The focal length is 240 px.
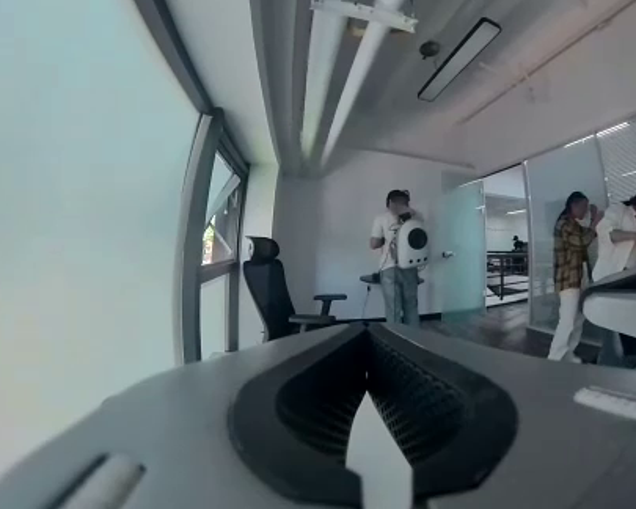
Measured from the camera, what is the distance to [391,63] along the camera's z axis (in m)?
2.106

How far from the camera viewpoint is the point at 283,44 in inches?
34.17

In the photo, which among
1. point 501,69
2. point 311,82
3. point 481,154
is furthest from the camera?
point 481,154

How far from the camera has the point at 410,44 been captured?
5.818 feet

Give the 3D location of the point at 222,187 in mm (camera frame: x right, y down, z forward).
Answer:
(-833, -545, 1961)

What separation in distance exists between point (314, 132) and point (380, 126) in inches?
76.35

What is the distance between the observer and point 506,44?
146.0cm

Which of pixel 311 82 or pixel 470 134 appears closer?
pixel 311 82

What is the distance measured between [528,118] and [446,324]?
3.130m

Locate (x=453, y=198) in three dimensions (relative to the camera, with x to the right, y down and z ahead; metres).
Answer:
(2.104, -0.834, 3.248)

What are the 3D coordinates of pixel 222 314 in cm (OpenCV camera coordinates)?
(-82.7, 53.0, 206.2)

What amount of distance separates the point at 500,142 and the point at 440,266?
2.150 metres

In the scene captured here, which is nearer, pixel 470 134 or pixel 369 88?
pixel 369 88

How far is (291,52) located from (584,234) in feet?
8.766

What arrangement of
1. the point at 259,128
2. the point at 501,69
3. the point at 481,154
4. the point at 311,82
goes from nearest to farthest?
1. the point at 311,82
2. the point at 259,128
3. the point at 501,69
4. the point at 481,154

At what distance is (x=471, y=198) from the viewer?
3.271 meters

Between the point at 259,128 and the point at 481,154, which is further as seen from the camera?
the point at 481,154

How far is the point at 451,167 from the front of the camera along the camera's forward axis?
322.2cm

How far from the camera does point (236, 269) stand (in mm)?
2128

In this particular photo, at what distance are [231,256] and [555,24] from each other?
403.2 cm

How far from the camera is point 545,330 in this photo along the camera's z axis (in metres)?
2.172

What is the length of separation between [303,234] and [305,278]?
0.568m

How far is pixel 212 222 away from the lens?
2.024 meters
